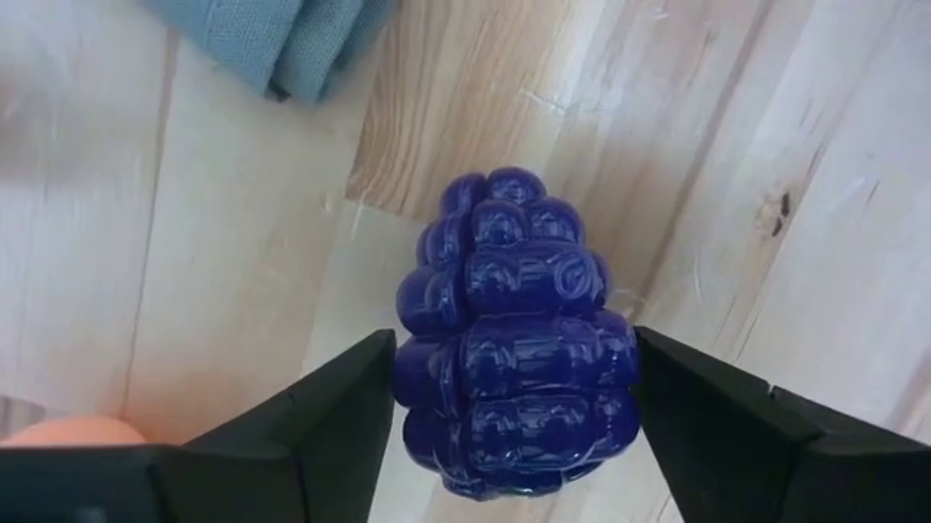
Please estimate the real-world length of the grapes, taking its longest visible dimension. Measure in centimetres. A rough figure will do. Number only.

6

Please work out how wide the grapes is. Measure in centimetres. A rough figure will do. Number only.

4

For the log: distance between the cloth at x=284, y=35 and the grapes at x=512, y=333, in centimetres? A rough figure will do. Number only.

7

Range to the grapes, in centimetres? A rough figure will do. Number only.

8

